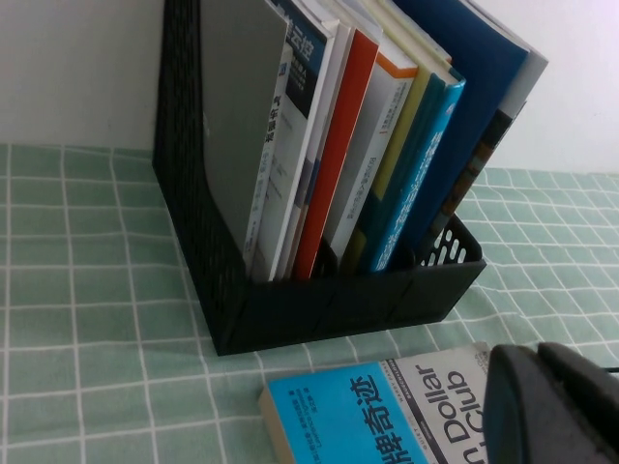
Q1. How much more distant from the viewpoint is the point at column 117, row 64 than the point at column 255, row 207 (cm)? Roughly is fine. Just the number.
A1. 16

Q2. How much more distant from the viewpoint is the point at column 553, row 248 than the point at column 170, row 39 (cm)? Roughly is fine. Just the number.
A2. 27

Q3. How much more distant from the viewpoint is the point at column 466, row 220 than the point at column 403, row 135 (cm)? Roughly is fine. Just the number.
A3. 37

